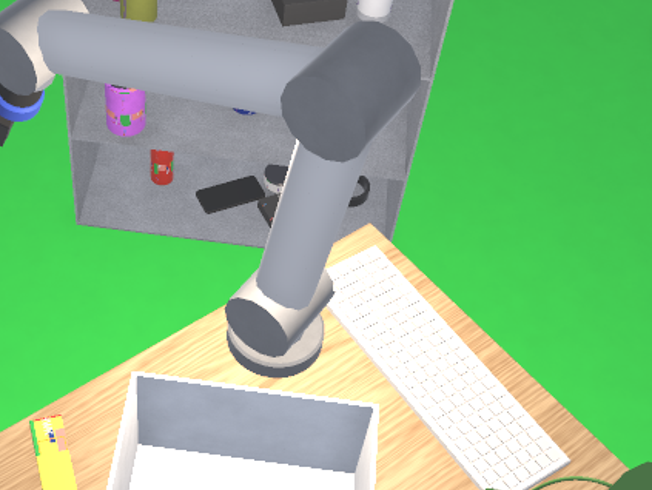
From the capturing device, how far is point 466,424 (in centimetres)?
150.5

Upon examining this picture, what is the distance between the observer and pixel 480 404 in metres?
1.53

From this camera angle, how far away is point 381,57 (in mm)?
1151

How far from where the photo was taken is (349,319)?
5.247 ft

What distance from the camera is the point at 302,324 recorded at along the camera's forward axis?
1.48m

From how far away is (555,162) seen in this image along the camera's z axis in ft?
9.03

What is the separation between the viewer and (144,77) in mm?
1291
